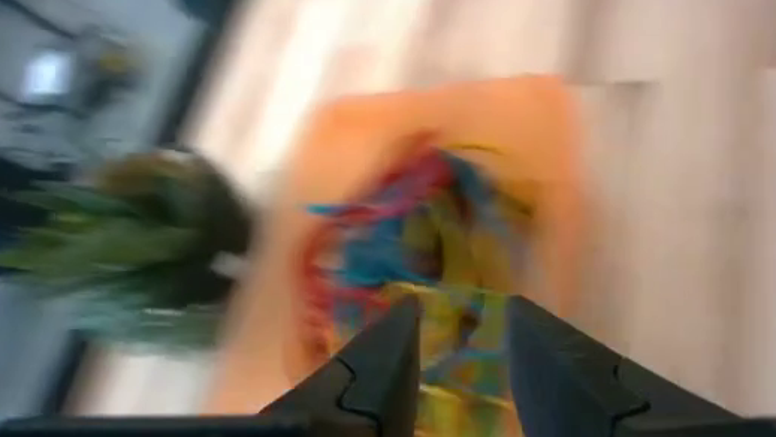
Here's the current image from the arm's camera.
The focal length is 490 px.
the small spiky green plant at <126, 243> approach depth from the gripper tips	114 mm
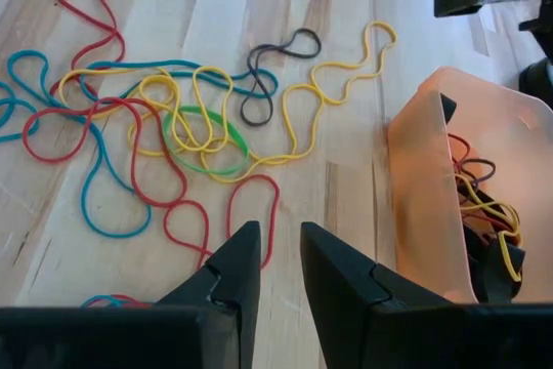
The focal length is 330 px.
the translucent orange bin at <505, 121> approach depth from the gripper tips	204 mm
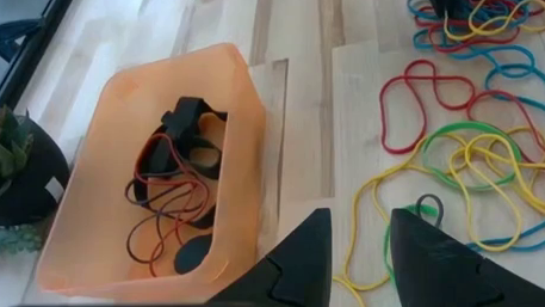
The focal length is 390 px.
the translucent orange bin at <86, 268> approach depth from the gripper tips	131 mm
